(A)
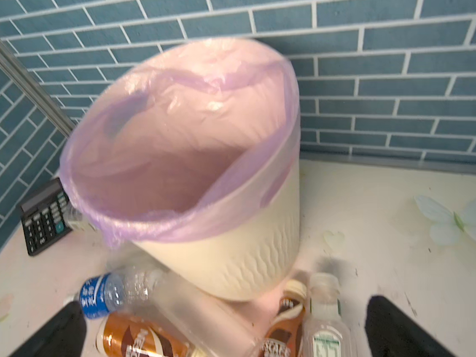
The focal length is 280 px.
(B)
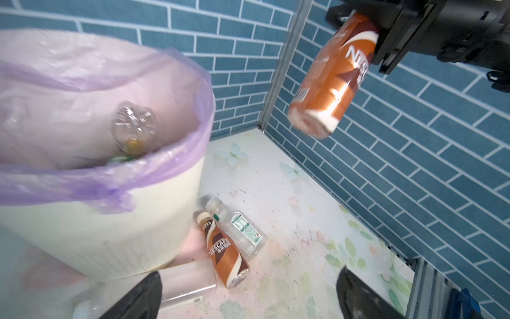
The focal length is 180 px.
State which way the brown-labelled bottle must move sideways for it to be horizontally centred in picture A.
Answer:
right
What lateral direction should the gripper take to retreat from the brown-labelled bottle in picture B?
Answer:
left
